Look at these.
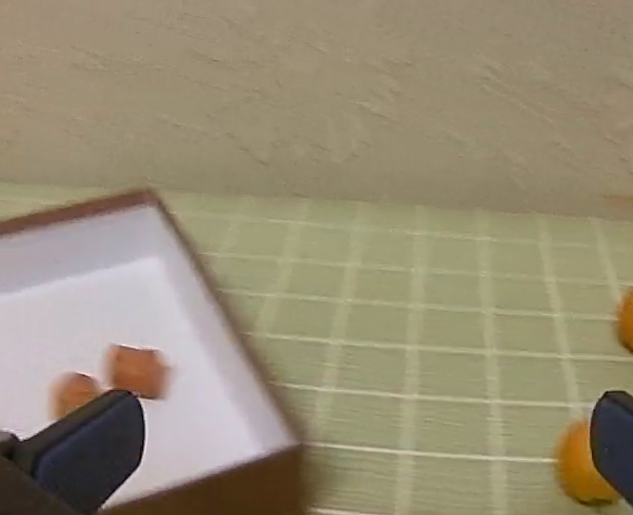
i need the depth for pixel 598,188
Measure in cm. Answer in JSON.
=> {"answer_cm": 45.9}
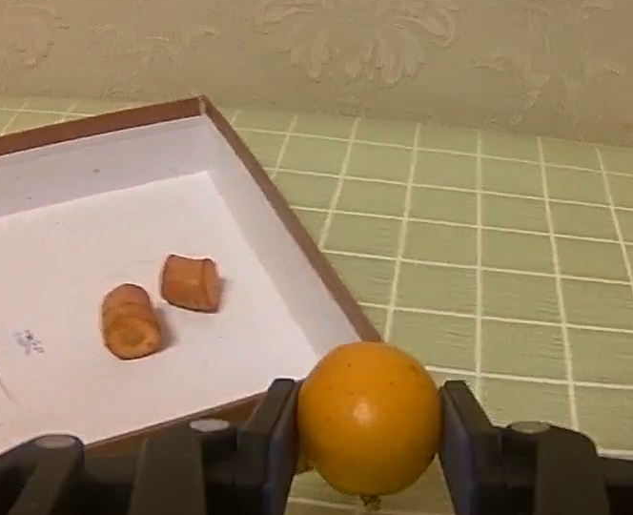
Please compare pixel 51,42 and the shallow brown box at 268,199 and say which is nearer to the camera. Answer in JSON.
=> {"answer": "shallow brown box at 268,199"}
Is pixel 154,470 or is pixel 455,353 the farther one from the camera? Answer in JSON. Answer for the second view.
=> {"answer": "pixel 455,353"}
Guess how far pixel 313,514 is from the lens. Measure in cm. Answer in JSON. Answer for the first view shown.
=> {"answer_cm": 26.0}
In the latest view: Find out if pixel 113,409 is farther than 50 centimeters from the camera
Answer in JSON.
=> {"answer": false}
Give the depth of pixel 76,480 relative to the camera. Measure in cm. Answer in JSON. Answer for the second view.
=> {"answer_cm": 9.1}
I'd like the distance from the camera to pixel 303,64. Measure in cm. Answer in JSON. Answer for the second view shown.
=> {"answer_cm": 45.8}
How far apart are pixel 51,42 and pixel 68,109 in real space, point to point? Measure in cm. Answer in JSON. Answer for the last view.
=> {"answer_cm": 6.7}
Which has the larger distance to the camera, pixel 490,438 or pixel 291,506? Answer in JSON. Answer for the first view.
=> {"answer": "pixel 490,438"}
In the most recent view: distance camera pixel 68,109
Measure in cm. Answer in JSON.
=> {"answer_cm": 45.3}
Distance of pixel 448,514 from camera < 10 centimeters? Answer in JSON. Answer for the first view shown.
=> {"answer": false}
